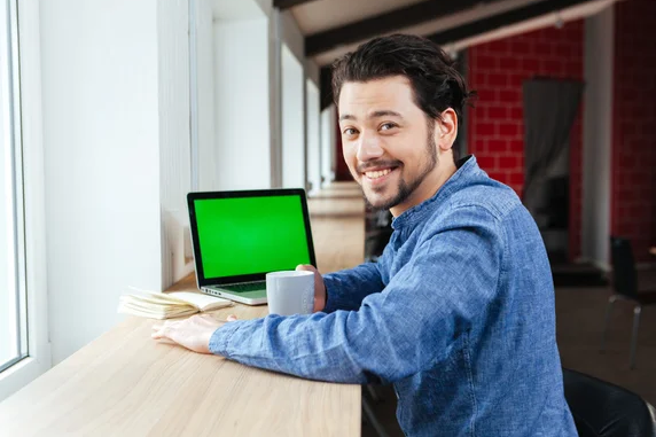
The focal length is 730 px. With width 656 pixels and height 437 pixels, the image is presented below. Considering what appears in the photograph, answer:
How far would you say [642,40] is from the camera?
323 inches

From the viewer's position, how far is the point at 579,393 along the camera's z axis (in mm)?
1345

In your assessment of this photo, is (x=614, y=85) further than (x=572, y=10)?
Yes

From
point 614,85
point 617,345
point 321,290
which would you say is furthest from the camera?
point 614,85

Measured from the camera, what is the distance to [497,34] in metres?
7.22

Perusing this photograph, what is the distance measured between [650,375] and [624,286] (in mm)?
588

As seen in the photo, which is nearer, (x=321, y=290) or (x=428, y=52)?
(x=428, y=52)

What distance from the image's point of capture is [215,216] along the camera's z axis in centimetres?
212

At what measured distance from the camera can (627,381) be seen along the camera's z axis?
4178 millimetres

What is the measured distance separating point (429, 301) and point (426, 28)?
19.4 feet

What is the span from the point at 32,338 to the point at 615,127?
299 inches

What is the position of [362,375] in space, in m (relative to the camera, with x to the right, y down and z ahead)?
(0.06, 0.25, 1.16)

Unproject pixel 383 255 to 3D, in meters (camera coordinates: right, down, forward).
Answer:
(0.13, 0.09, 1.75)

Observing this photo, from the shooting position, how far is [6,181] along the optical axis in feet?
5.69

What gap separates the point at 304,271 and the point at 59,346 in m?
0.76

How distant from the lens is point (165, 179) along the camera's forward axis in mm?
2057

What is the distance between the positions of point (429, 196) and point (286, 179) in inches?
174

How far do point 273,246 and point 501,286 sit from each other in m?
1.14

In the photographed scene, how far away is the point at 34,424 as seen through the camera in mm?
1075

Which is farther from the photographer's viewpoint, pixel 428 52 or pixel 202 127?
pixel 202 127

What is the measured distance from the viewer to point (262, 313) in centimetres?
183

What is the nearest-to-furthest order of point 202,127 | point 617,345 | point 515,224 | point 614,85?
point 515,224
point 202,127
point 617,345
point 614,85

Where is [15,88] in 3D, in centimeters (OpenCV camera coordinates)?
(-76, -31, 177)
